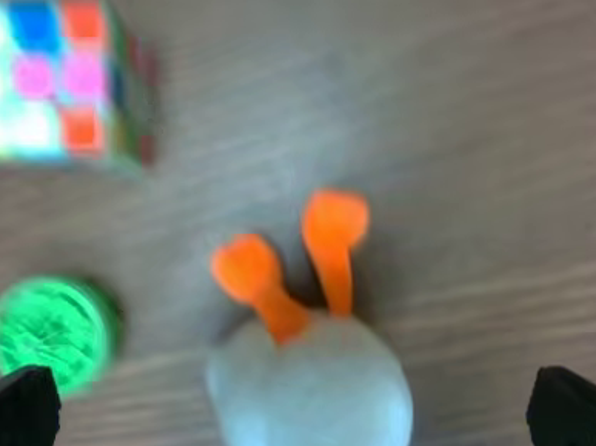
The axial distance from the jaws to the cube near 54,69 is 116 millimeters.
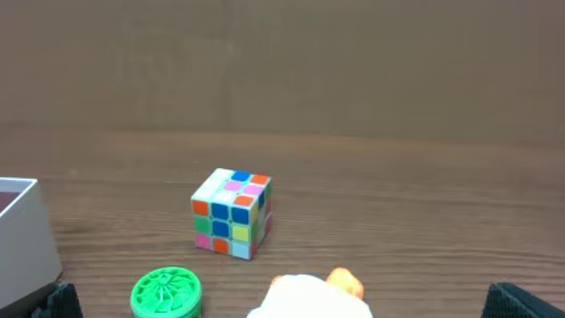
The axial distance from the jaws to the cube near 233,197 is 251 millimeters.
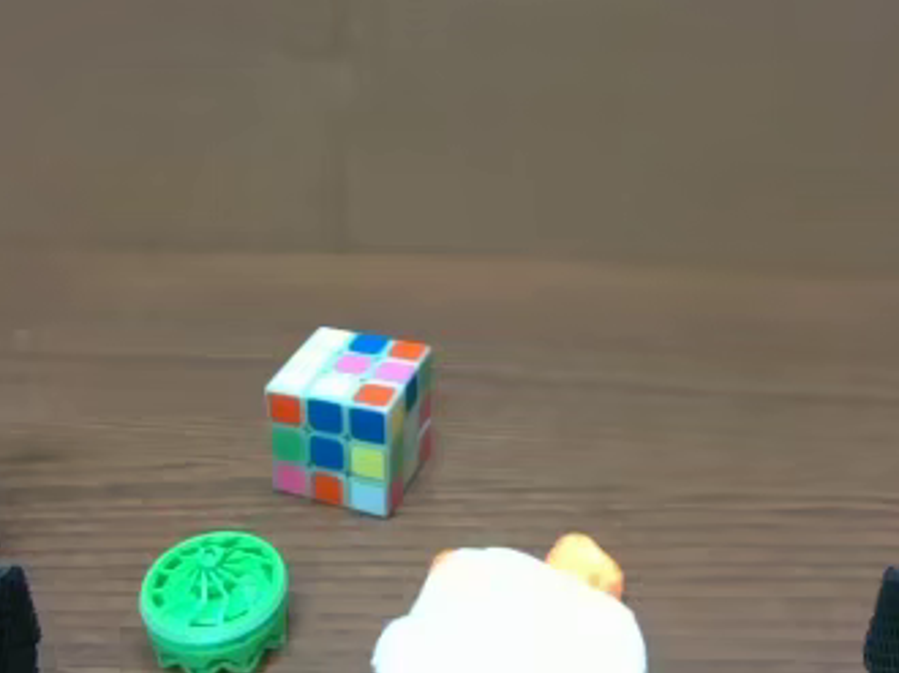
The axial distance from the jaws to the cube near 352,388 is 251 millimeters.
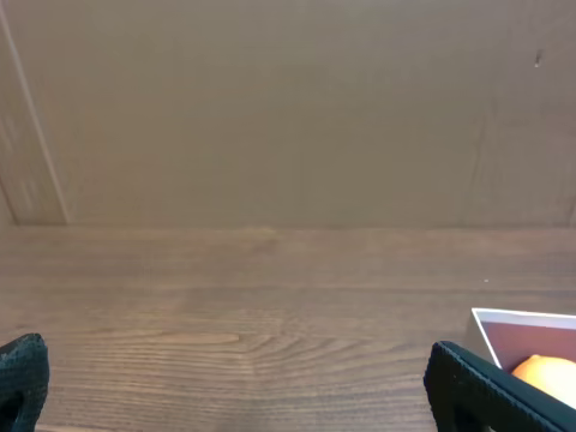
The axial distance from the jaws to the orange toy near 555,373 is 129 millimeters.
